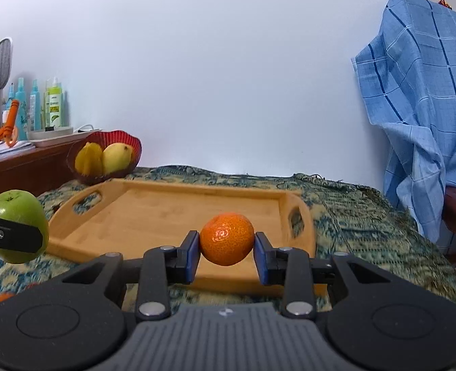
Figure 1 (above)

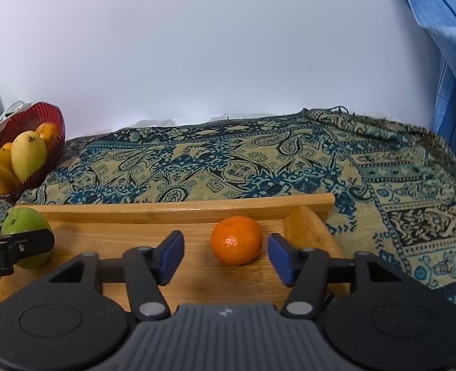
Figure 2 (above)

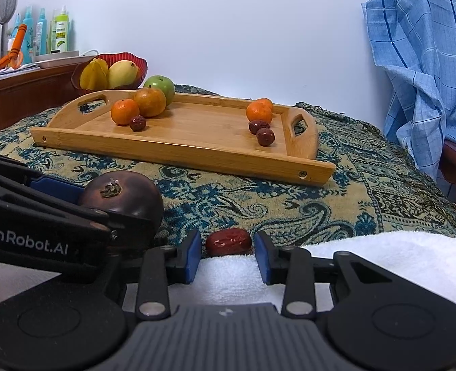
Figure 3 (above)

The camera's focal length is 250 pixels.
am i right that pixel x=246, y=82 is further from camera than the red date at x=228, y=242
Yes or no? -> Yes.
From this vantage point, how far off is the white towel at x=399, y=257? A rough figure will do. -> Approximately 0.15 metres.
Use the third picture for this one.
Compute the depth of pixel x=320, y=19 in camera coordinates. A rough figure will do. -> 0.61 metres, roughly.
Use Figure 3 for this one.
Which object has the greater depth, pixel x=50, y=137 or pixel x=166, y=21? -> That would be pixel x=166, y=21.
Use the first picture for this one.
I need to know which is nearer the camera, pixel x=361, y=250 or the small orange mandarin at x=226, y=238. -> I'd say the small orange mandarin at x=226, y=238.
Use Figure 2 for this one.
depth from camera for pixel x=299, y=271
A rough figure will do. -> 0.09 metres.
